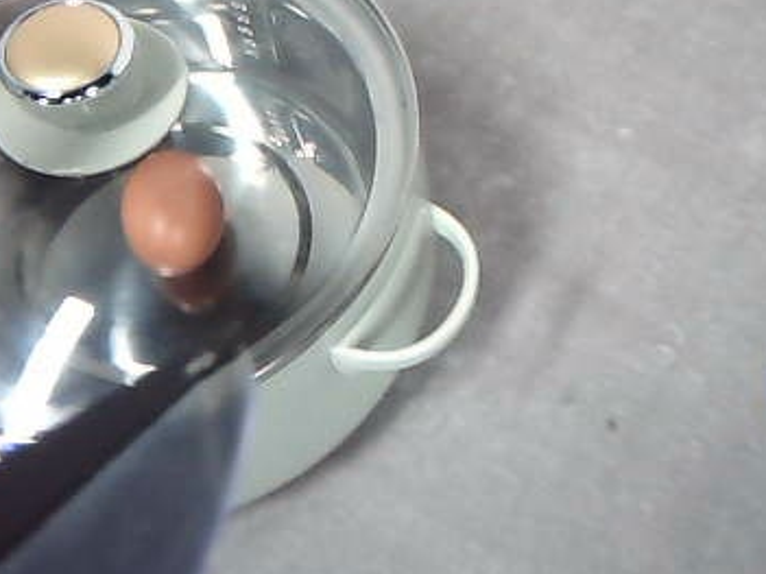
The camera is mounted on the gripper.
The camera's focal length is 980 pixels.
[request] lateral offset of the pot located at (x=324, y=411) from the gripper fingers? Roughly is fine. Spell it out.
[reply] Left: eight centimetres.
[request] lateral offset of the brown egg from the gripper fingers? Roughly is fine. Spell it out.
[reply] Left: fifteen centimetres.
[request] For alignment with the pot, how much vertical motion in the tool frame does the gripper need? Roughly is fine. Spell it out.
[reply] Down: sixteen centimetres.
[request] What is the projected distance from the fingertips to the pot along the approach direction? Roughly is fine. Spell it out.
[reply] Twenty-one centimetres.
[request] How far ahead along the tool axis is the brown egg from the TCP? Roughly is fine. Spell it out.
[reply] Twenty-seven centimetres.
